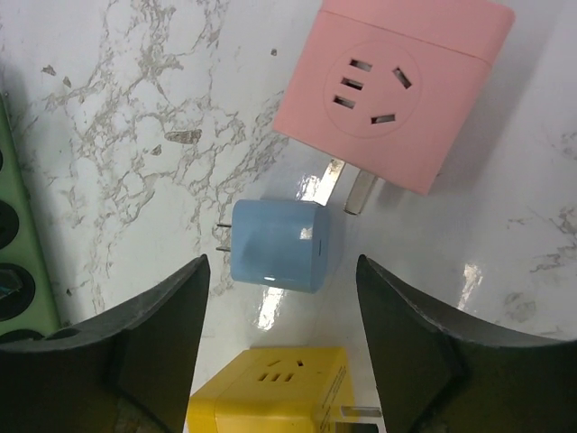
side-to-side offset of the green power strip from fingertips
Reply in plain English.
169 millimeters to the left to line up with the green power strip.
Tell me how far the end effector's fingertips are from the blue plug at (279, 243). Reply in plain English.
16 millimeters.
How much farther forward along the gripper's pointing direction is the green power strip than the fingertips? Reply in plain English.
Around 20 millimeters to go.
